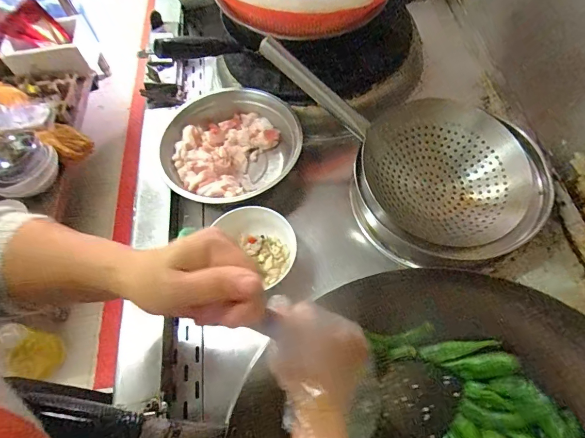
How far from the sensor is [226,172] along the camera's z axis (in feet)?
2.376

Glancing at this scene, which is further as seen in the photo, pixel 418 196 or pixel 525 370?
pixel 418 196

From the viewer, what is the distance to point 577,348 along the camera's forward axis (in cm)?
39.2

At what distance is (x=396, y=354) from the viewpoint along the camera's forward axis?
0.456 metres

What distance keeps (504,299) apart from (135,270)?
0.389 metres

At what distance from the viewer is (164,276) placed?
0.792 feet

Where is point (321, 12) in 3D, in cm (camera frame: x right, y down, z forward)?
(4.7, -34.2, 61.1)

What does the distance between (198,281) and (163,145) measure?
0.578 meters

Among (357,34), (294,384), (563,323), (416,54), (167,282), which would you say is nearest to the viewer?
(167,282)

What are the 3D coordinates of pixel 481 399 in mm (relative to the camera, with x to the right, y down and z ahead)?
(221, 211, 433)

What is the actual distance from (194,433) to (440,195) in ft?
1.810

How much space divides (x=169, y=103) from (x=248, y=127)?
0.643ft

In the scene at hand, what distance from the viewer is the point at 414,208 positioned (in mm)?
664

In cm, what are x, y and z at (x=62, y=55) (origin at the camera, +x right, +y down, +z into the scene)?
(-102.3, -72.5, 164.5)

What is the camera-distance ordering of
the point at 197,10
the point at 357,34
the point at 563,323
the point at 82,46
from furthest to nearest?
the point at 82,46
the point at 197,10
the point at 357,34
the point at 563,323

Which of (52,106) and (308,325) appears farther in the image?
(52,106)

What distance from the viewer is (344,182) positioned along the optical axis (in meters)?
0.852

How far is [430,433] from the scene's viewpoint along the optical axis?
1.432ft

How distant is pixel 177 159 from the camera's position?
726mm

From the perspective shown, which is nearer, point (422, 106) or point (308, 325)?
point (308, 325)

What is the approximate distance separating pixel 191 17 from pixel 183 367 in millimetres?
893

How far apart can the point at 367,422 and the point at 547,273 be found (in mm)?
449

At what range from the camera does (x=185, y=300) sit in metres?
0.248
